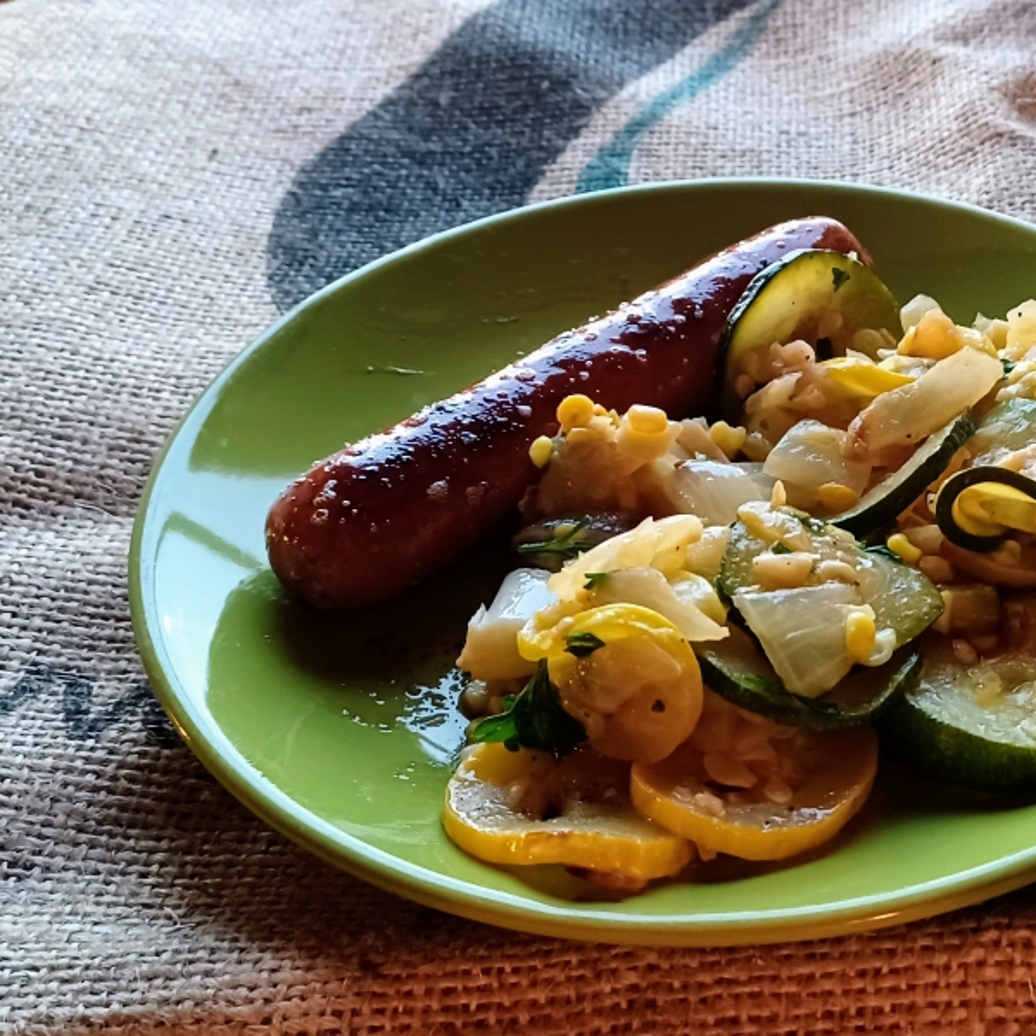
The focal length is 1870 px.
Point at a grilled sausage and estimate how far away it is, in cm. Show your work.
Pixel: (494, 430)
Endpoints: (282, 575), (836, 223)
Size in the image = sqrt((836 - 282)^2 + (575 - 223)^2) = 656 px
Actual size ≈ 14.2 cm
Depth = focal length * actual size / size in the image = 1870 * 14.2 / 656 = 40.5 cm
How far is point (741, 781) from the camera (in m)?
0.337
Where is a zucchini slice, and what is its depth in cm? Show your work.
Pixel: (872, 570)
Endpoints: (727, 544), (941, 605)
Size in the image = sqrt((941 - 727)^2 + (605 - 544)^2) = 223 px
Actual size ≈ 4.2 cm
Depth = focal length * actual size / size in the image = 1870 * 4.2 / 223 = 35.2 cm
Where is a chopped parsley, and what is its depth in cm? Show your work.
Pixel: (534, 720)
Endpoints: (475, 727), (574, 717)
Size in the image = sqrt((574 - 475)^2 + (727 - 717)^2) = 100 px
Actual size ≈ 1.8 cm
Depth = focal length * actual size / size in the image = 1870 * 1.8 / 100 = 33.7 cm
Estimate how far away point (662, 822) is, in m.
0.334
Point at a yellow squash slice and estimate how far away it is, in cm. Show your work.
Pixel: (556, 815)
Endpoints: (448, 786), (693, 852)
Size in the image = sqrt((693 - 448)^2 + (852 - 786)^2) = 254 px
Actual size ≈ 4.6 cm
Depth = focal length * actual size / size in the image = 1870 * 4.6 / 254 = 33.9 cm
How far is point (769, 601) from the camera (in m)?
0.342
